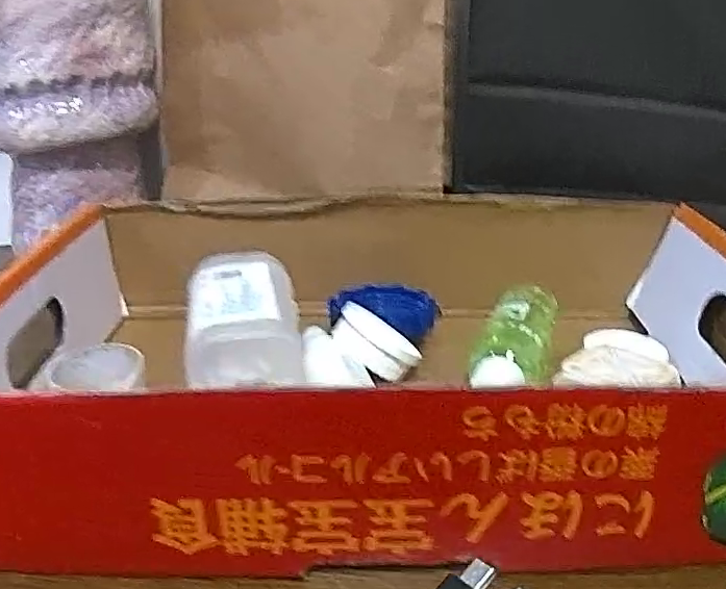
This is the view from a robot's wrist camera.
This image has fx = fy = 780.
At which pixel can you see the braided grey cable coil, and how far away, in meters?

braided grey cable coil not found

Camera distance of the surface at x=102, y=158, in meters?

about 0.527 m

Depth to the brown paper bag at x=306, y=52, please. Use meters.

about 0.509 m

is the red cardboard box at x=390, y=494 closer than 0.09 m to the camera

no

At which pixel can you see the green bottle, and how far away, in meters?

x=515, y=333, 0.335 m

